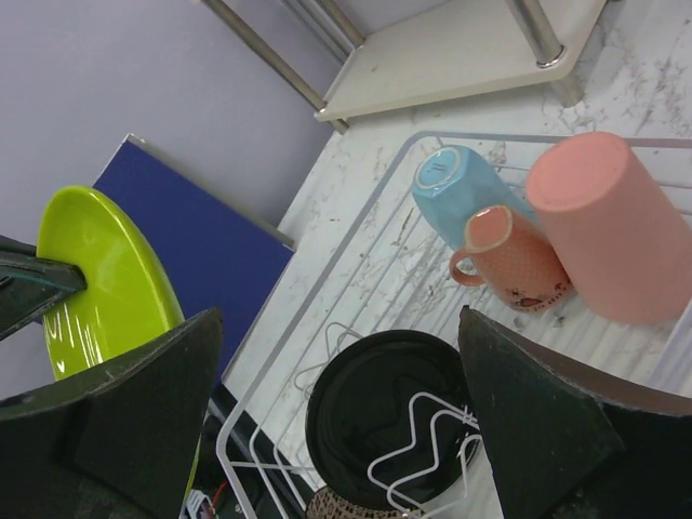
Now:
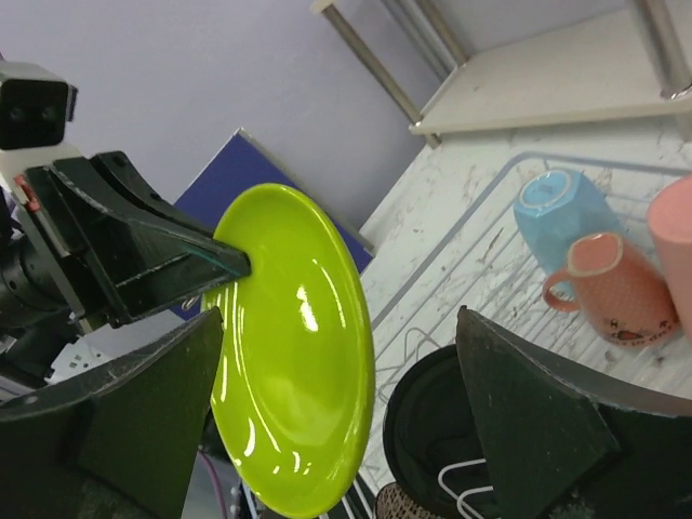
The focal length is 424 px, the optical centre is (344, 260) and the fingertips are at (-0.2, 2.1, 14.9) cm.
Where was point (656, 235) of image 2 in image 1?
[534, 205]
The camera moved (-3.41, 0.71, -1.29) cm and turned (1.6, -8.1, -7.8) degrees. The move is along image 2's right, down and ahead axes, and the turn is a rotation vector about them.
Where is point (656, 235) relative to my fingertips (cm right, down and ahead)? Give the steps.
In image 1: (534, 205)
Lens distortion: small, but the shift is too small to rely on once the turn is undone
Depth by eye ≈ 25.5 cm
Right of the camera ≈ 19.1 cm
Down from the camera ≈ -1.6 cm
From the fingertips = (right, down, depth) - fingertips = (19.1, -1.6, 25.5) - (-0.2, 2.1, 14.9) = (19.3, -3.7, 10.6) cm
Between the fingers? no
